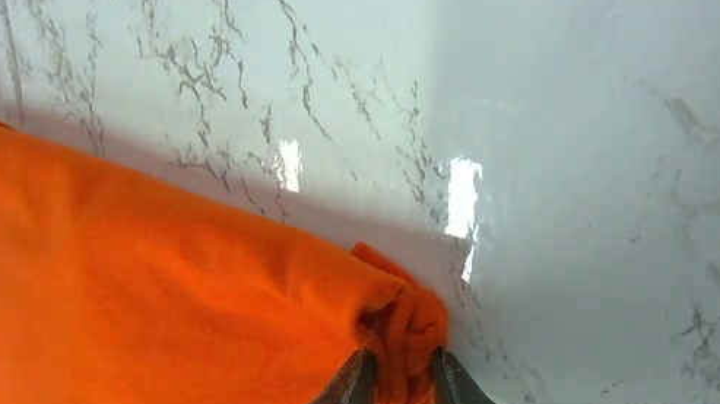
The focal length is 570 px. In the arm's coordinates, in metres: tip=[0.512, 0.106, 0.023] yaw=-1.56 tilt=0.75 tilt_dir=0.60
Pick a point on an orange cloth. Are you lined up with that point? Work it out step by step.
Orange cloth: at (136, 321)
Going straight down, the gripper lands at: (403, 366)
Gap right in the image ~ -0.086 m
Gap up in the image ~ 0.004 m
Image right, in the arm's axes = (cos(yaw), sin(yaw)) = (cos(-1.56), sin(-1.56)) = (0.011, -1.000)
Image up, in the arm's axes = (-sin(yaw), cos(yaw)) = (1.000, 0.011)
Move = gap right * image right + gap up * image up = -0.086 * (0.011, -1.000) + 0.004 * (1.000, 0.011) = (0.003, 0.086) m
New position = tip + move = (0.512, 0.106) + (0.003, 0.086) = (0.515, 0.192) m
Distance to move = sqrt(0.003**2 + 0.086**2) = 0.086 m
Lined up (within 0.02 m)? 0.086 >= 0.02, so no
